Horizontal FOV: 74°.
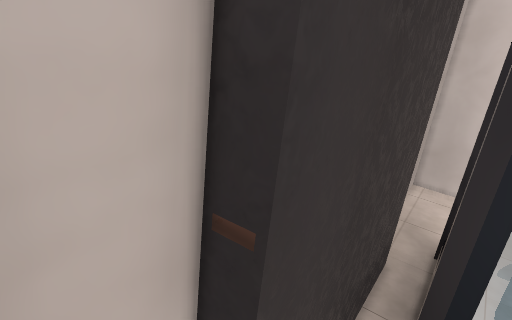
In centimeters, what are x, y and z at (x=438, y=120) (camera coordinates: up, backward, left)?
(32.3, -277.0, -149.4)

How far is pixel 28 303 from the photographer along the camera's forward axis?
33.1cm

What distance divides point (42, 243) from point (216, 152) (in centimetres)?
23.1

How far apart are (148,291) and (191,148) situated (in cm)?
21.0

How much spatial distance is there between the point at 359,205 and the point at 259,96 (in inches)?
22.50

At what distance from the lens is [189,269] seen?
0.540 m

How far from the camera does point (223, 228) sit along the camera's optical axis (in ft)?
1.662

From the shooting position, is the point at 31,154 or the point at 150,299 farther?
the point at 150,299

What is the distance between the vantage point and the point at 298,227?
0.548m

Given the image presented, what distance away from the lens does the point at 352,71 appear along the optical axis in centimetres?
54.3

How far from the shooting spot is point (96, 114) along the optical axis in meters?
0.332

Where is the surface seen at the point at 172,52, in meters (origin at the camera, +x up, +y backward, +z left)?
(0.123, -0.386, 0.095)

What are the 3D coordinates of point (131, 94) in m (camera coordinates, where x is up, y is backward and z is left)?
(0.069, -0.358, 0.132)

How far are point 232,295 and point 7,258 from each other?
1.053 ft

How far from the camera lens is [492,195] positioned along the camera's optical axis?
27.56 inches

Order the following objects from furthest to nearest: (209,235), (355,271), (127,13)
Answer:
(355,271)
(209,235)
(127,13)

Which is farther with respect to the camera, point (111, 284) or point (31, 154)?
point (111, 284)

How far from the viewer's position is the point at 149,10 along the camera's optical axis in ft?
1.136

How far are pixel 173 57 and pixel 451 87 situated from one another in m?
2.835

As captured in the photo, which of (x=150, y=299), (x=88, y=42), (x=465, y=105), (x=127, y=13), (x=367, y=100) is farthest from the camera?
(x=465, y=105)

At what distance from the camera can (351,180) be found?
738 millimetres

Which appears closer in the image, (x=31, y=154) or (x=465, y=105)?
(x=31, y=154)

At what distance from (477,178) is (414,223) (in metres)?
1.809
